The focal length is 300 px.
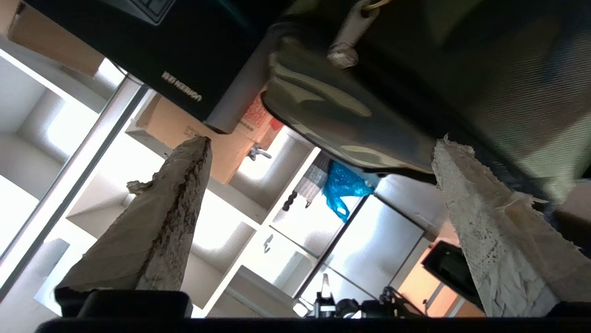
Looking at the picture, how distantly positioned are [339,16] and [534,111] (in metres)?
0.119

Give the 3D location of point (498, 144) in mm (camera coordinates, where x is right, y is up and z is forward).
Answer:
(114, 13, 166)

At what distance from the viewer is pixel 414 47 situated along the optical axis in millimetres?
160

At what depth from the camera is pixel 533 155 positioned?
16.6 centimetres

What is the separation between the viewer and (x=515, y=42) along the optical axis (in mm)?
150

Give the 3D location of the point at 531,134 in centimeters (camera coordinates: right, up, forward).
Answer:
(12.8, 1.9, 16.1)

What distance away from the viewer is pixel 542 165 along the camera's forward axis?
16.9cm

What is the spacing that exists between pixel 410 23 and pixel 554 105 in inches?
3.43

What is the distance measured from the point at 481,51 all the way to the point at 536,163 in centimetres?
7.2

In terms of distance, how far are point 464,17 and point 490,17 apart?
0.040ft

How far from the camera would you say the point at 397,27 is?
16.0cm

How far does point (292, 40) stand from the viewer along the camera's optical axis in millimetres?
196

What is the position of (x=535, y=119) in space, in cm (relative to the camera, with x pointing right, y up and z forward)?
(12.8, 2.6, 15.8)

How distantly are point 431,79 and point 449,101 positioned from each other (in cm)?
1.6

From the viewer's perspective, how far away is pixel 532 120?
15.8cm

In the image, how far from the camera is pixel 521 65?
0.497 ft

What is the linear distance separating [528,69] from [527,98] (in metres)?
0.015

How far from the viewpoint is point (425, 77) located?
0.162 m
